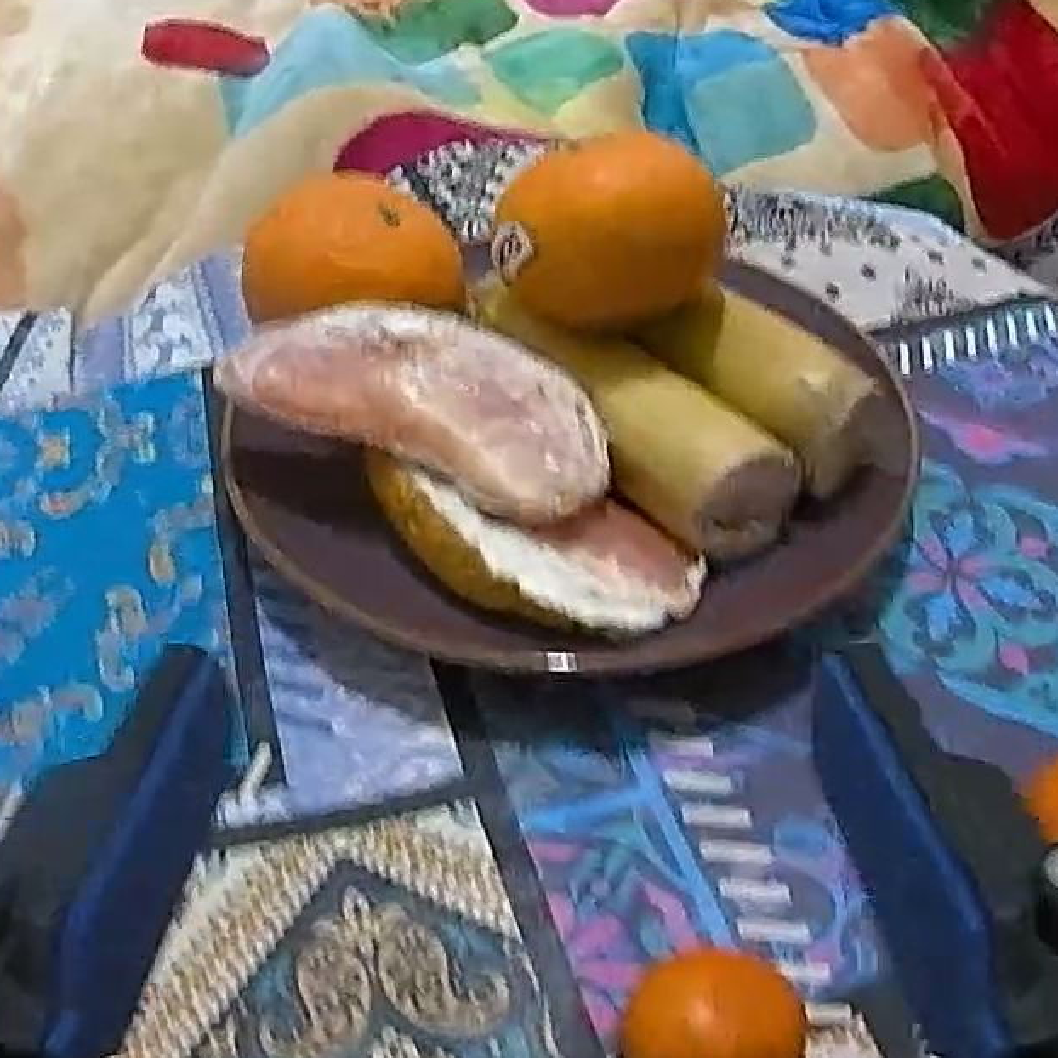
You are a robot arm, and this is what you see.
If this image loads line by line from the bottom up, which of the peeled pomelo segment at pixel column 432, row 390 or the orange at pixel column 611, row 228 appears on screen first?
the peeled pomelo segment
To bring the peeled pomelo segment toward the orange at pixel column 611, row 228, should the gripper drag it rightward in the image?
yes
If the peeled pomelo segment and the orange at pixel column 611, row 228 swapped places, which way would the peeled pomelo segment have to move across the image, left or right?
right
